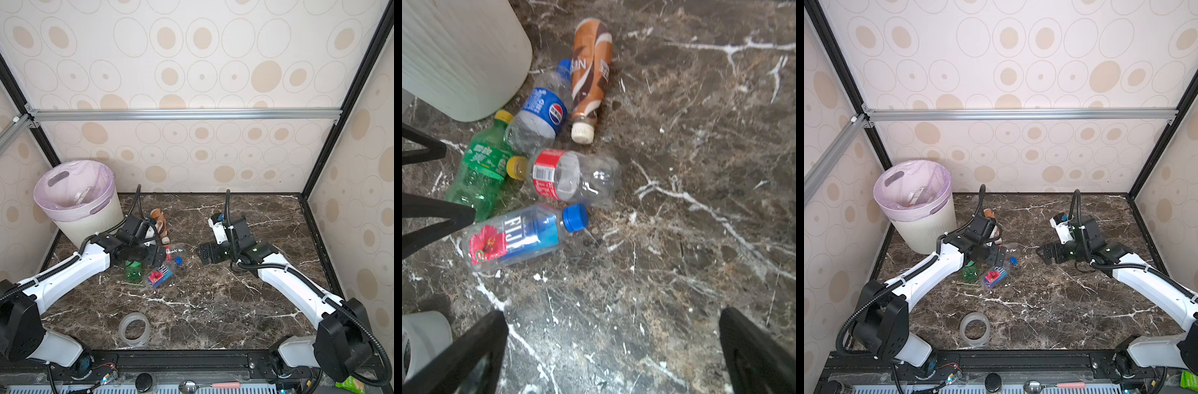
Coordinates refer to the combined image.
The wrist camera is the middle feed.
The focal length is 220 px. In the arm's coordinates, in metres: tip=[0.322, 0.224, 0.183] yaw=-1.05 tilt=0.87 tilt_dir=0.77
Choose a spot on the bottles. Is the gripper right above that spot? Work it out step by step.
Bottles: pixel (536, 177)
Where the gripper would land: (652, 298)
Error right in the image ≈ -0.126 m
Error up in the image ≈ 0.128 m
Image right, in the arm's axes = (cos(yaw), sin(yaw)) = (cos(-1.05), sin(-1.05)) = (0.498, -0.867)
Image up, in the arm's axes = (-sin(yaw), cos(yaw)) = (0.867, 0.498)
Move = error right × image right + error up × image up = -0.126 × (0.498, -0.867) + 0.128 × (0.867, 0.498) = (0.048, 0.173) m
Target = tip + move = (0.322, 0.224) + (0.048, 0.173) = (0.370, 0.397) m
Distance to move = √(0.048² + 0.173²) = 0.180 m
Lined up (within 0.02 m)? 0.180 ≥ 0.02, so no
